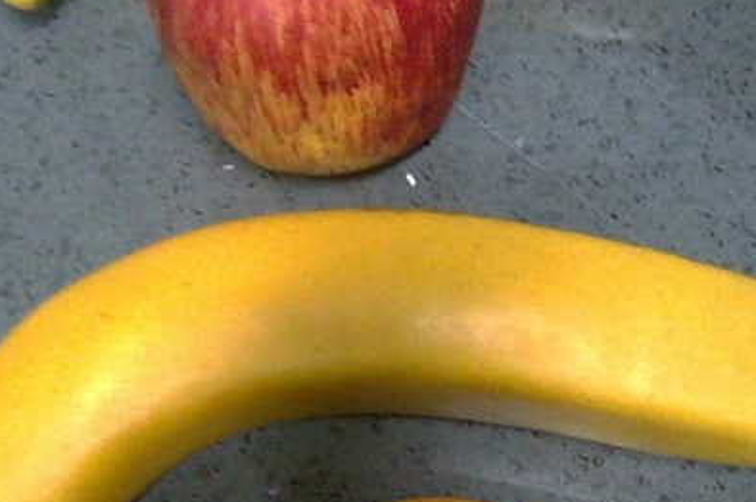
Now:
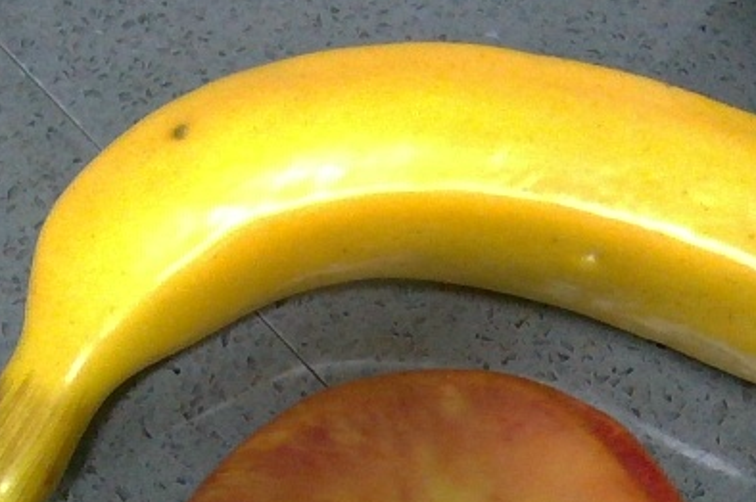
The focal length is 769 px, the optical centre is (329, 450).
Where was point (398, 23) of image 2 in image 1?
out of view
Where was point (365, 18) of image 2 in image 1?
out of view
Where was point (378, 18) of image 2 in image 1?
out of view
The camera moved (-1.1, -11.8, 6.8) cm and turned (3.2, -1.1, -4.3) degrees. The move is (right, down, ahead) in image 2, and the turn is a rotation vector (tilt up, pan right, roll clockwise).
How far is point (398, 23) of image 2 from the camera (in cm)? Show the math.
Same point in image 1: out of view, so can't triangulate
Estimated depth ≈ 18.1 cm
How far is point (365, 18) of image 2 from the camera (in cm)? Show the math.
Same point in image 1: out of view, so can't triangulate
Estimated depth ≈ 18.2 cm
